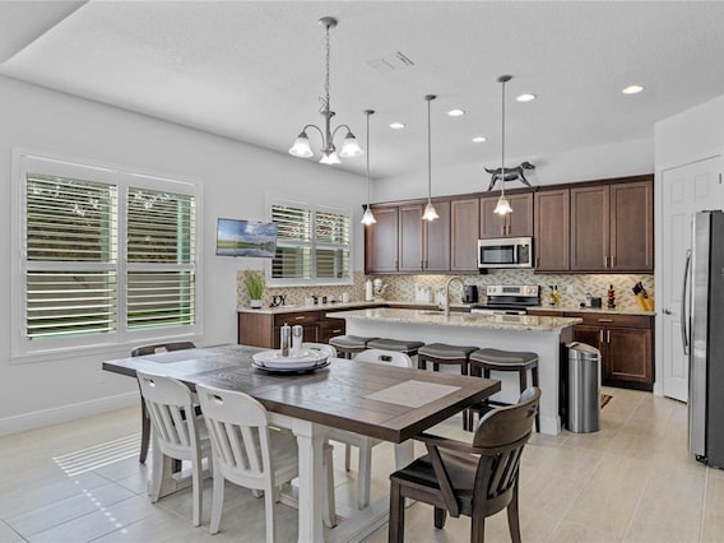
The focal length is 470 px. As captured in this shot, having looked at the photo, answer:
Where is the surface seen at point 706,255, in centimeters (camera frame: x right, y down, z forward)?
(242, -11, 334)

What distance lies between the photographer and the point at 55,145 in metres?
4.30

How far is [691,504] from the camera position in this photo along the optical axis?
2788mm

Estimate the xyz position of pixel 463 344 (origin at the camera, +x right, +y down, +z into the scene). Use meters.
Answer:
(0.96, 0.70, 4.51)

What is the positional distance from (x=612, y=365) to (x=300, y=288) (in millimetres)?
4102

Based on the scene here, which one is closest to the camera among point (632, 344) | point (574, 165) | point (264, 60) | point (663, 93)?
point (264, 60)

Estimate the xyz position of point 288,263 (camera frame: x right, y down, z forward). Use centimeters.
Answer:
(-103, -12, 667)

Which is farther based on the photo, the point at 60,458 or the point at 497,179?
the point at 497,179

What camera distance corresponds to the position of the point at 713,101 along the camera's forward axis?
4.48 metres

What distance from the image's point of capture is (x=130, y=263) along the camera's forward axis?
4839 mm

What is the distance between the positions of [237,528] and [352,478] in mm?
874

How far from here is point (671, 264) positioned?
198 inches

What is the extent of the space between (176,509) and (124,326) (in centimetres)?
256

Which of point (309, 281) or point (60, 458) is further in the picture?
point (309, 281)

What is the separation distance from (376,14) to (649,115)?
11.5 ft

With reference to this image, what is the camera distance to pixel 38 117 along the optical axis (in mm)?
4191

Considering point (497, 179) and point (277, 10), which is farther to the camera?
point (497, 179)

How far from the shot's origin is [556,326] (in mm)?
3923

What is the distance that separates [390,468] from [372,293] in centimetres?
479

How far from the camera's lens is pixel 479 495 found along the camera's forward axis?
1911 millimetres

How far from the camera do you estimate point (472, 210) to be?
6876 millimetres

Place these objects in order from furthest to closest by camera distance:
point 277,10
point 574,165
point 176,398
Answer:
point 574,165 → point 277,10 → point 176,398

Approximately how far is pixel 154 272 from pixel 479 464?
424 centimetres
